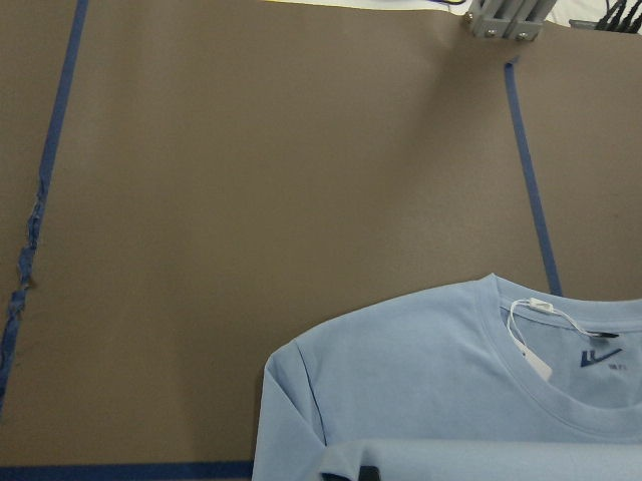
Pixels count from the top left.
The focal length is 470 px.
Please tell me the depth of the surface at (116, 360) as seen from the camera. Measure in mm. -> 313 millimeters.
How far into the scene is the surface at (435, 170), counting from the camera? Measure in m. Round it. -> 0.40 meters.
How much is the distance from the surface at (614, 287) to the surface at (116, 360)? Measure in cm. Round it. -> 38 centimeters.
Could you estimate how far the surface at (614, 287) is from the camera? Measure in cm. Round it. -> 38 centimeters.
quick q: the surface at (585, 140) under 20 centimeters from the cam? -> Nope.
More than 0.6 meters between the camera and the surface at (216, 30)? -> Nope.
